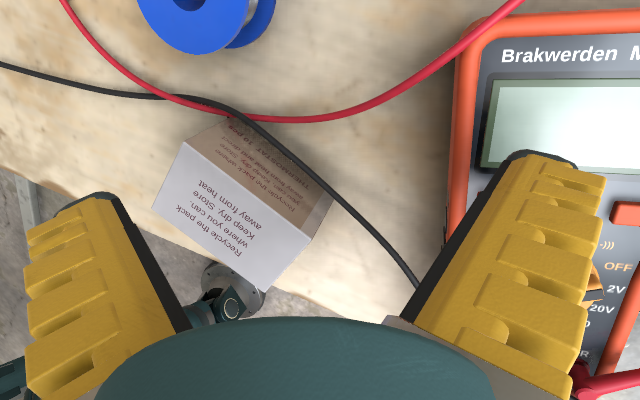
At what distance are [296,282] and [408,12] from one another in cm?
16.3

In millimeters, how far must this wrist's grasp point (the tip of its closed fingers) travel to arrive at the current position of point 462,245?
52

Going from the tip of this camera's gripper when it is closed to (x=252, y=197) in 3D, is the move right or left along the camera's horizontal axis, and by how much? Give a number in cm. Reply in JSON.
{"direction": "left", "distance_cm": 2.6}

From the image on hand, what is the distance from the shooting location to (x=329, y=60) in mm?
169

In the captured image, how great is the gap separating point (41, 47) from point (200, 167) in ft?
0.454

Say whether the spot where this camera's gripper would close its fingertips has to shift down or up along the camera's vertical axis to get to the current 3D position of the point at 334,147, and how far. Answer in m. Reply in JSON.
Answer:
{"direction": "up", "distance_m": 0.030}

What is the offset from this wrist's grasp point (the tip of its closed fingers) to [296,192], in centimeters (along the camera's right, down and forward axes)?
(-0.8, -0.7, 6.1)

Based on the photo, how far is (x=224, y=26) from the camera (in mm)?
145

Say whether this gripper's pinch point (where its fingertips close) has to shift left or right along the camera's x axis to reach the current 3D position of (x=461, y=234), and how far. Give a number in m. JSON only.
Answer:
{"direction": "right", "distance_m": 0.034}

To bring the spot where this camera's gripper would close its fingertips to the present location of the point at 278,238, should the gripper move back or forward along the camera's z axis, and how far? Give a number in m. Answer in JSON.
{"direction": "forward", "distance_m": 0.047}

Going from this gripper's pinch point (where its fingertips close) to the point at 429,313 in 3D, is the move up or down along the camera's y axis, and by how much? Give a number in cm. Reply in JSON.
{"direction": "down", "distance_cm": 1.6}

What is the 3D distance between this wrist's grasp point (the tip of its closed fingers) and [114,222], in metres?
0.056

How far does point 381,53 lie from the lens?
0.161 m

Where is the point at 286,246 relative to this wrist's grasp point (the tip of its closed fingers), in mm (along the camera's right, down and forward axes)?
(-12, 18, 48)

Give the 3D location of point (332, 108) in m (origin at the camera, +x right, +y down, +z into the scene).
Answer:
(0.006, -0.044, 0.178)

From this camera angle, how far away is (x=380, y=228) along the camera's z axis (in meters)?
0.201

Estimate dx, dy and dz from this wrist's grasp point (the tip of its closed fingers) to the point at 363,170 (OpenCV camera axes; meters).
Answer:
(0.025, -0.019, 0.070)

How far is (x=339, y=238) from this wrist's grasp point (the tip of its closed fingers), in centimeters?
9.6

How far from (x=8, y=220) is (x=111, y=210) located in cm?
70.6

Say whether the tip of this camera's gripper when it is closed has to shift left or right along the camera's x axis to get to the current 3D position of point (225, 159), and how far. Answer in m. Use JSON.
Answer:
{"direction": "left", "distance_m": 0.039}
